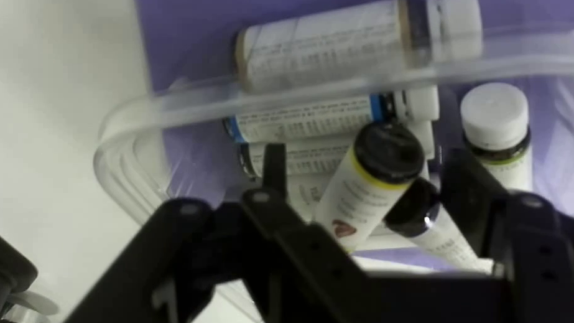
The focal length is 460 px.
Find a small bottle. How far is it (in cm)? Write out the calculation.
Location: (495, 101)
Endpoints: (465, 141), (530, 135)
Span in the image = sqrt((530 - 465)**2 + (141 - 135)**2) = 65 px
Physical span ~ 2.3 cm
Depth = focal length * physical span / span in the image = 460 * 2.3 / 65 = 16.3 cm
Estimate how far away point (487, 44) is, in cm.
15.0
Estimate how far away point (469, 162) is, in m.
0.149
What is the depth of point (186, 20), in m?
0.167
